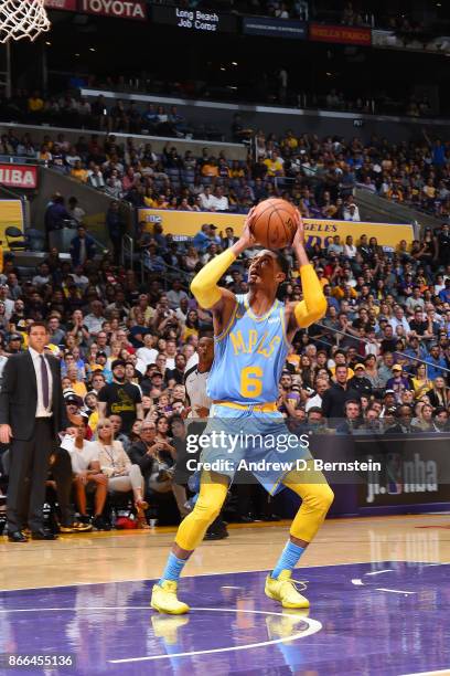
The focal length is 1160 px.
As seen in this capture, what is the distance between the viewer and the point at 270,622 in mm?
6609

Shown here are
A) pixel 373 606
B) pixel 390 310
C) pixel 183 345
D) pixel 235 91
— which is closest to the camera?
pixel 373 606

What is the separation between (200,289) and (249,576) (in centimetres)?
273

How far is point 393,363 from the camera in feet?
63.1

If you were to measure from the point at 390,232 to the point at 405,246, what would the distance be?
675 mm

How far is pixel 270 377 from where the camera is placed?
716 centimetres

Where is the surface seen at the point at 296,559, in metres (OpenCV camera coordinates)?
(0.45, 1.39, 7.30)

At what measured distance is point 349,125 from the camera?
36969 millimetres

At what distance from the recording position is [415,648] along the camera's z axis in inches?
227

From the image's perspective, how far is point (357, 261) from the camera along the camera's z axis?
82.9 ft

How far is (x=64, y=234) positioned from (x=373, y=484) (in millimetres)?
9875

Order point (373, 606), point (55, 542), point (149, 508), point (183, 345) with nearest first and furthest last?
point (373, 606) → point (55, 542) → point (149, 508) → point (183, 345)

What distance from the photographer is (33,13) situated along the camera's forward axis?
11.3 m

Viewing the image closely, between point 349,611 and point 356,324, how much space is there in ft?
47.7

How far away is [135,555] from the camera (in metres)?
10.1

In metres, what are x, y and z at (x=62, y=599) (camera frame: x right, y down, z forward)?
(-1.05, 1.68, 7.49)

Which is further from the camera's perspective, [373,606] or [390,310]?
[390,310]

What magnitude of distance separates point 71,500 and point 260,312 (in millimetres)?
5927

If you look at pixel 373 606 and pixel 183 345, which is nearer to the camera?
pixel 373 606

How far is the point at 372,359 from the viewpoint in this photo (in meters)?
18.3

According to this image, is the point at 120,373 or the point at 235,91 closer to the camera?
the point at 120,373

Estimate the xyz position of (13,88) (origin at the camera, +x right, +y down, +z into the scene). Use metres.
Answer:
(-5.90, -6.94, 32.47)

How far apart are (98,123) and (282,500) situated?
53.7ft
